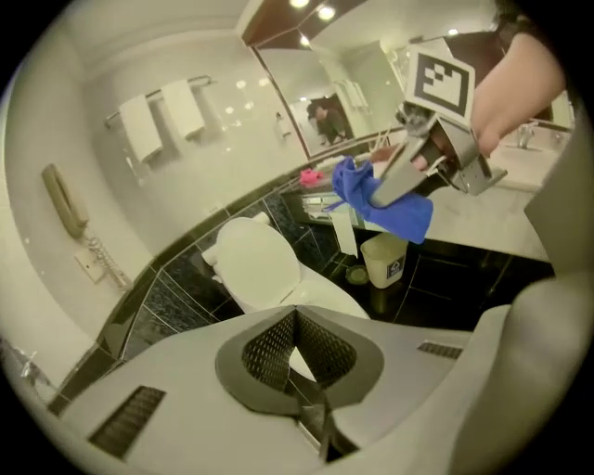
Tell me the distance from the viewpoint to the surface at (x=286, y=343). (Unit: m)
0.090m.

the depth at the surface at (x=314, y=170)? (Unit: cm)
86.2cm.

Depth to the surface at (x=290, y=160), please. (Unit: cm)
90.0cm.

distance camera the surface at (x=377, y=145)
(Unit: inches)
27.1in.

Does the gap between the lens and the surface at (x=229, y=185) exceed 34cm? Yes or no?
Yes.

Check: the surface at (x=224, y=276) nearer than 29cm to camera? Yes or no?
No.

